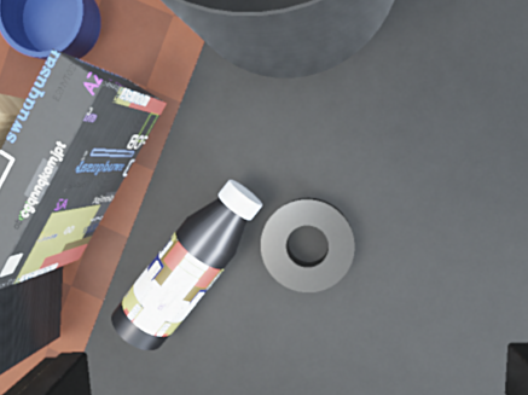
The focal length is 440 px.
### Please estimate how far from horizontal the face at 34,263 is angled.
90°.

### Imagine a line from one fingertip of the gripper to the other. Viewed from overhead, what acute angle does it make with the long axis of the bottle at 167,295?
50°.

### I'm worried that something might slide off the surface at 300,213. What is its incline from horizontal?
0°.

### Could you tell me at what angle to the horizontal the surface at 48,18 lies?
0°.

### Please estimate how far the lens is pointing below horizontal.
80°.

